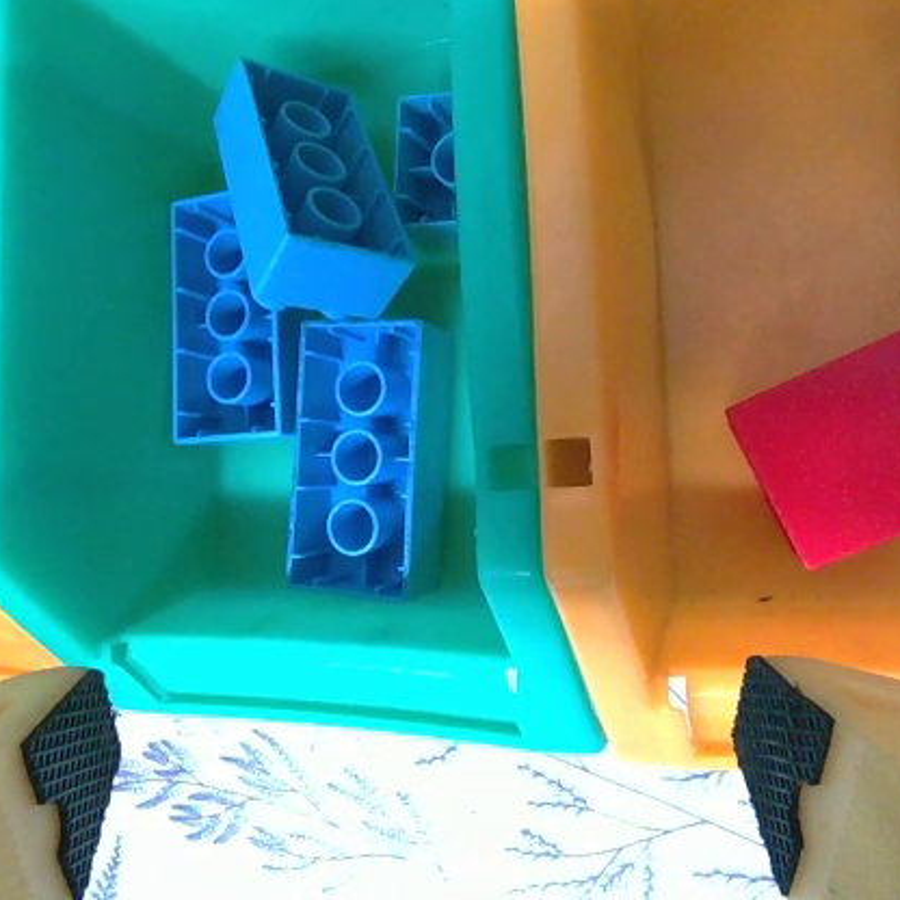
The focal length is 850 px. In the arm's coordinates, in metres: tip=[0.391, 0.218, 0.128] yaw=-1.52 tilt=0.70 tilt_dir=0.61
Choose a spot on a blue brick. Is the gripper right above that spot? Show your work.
Blue brick: at (325, 239)
Where the gripper would land: (537, 641)
Error right in the picture ≈ -0.051 m
Error up in the picture ≈ 0.080 m
Picture right, in the arm's axes = (cos(yaw), sin(yaw)) = (cos(-1.52), sin(-1.52)) = (0.051, -0.999)
Picture up, in the arm's axes = (-sin(yaw), cos(yaw)) = (0.999, 0.051)
Move = error right × picture right + error up × picture up = -0.051 × (0.051, -0.999) + 0.080 × (0.999, 0.051) = (0.077, 0.055) m
Goal = tip + move = (0.391, 0.218) + (0.077, 0.055) = (0.468, 0.273) m
Length of the move = √(0.077² + 0.055²) = 0.095 m
Lined up (within 0.02 m)? 0.095 ≥ 0.02, so no
